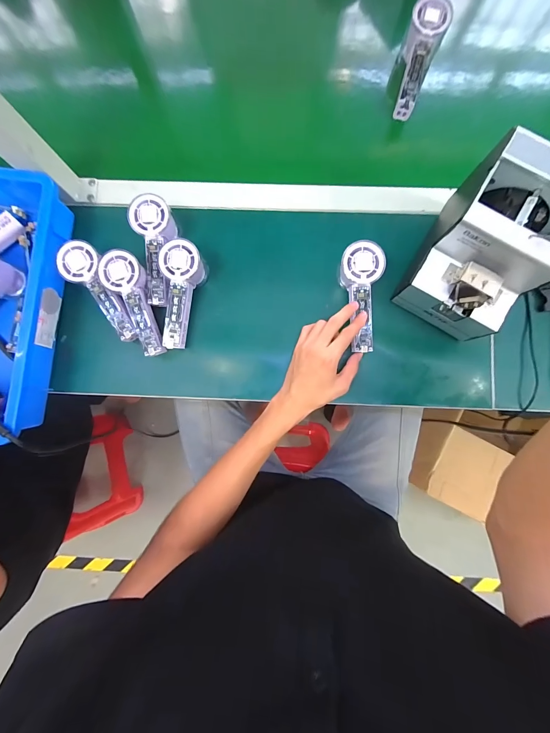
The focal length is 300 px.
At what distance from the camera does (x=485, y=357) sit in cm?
45.6

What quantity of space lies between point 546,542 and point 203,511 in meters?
0.364

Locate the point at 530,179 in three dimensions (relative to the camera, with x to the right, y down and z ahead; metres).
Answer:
(0.286, -0.209, 0.338)

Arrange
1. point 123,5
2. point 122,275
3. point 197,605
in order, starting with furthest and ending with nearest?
point 123,5 → point 122,275 → point 197,605

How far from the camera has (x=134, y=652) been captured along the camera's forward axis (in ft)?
0.689

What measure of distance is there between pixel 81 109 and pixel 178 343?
70.5 centimetres

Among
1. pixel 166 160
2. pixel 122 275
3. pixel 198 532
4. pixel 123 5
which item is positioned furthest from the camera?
pixel 166 160

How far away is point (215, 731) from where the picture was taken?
0.171 metres

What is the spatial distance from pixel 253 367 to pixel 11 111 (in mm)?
428

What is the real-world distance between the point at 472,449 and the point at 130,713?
882 millimetres

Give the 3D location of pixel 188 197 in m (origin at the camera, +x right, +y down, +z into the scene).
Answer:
(-0.139, -0.269, 0.481)

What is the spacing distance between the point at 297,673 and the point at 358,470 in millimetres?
428

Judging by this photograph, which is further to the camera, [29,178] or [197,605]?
[29,178]

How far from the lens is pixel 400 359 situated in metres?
0.450

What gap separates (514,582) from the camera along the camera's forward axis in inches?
11.60

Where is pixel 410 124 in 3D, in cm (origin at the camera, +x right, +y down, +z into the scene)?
(42.2, -75.7, 94.4)

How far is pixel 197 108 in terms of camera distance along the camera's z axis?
3.008 feet

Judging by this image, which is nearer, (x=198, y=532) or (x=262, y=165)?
(x=198, y=532)

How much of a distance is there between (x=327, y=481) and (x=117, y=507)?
3.034 ft

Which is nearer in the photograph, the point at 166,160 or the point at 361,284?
the point at 361,284

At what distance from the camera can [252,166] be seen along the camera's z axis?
3.616 ft

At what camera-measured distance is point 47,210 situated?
0.411 metres

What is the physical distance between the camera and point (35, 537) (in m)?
0.651
